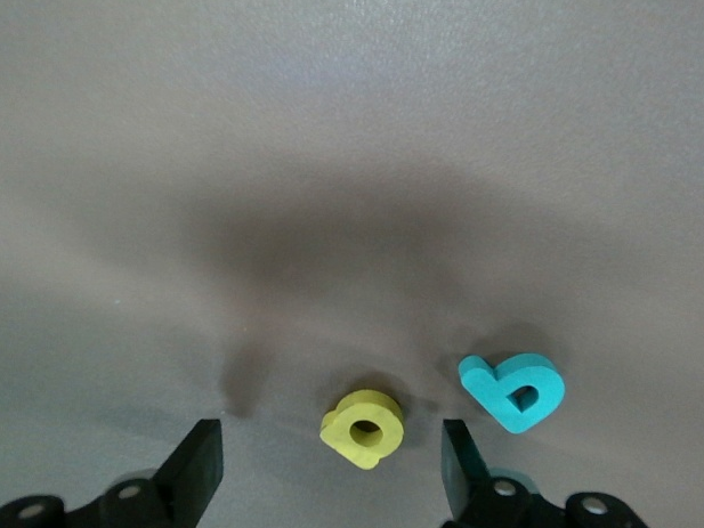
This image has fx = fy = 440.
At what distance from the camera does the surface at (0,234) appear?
5.3 inches from the camera.
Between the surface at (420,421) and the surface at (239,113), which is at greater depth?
I'd go with the surface at (420,421).
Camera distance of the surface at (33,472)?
It's roughly 6.6 inches from the lens.
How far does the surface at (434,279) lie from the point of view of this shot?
5.3 inches.
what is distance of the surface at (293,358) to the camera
Depth: 5.8 inches.
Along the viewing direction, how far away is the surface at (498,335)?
Approximately 5.6 inches.
